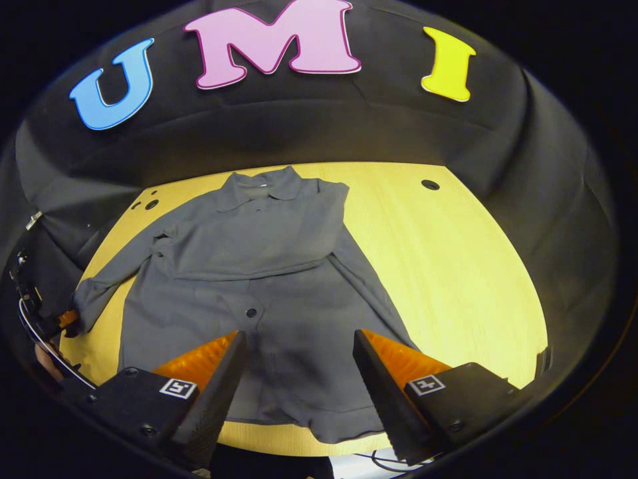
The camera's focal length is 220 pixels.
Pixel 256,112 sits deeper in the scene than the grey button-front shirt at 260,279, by 89 mm.
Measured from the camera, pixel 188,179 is 620 mm away.
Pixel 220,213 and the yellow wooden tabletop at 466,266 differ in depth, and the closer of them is the yellow wooden tabletop at 466,266.
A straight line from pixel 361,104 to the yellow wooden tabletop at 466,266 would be 461 mm long.
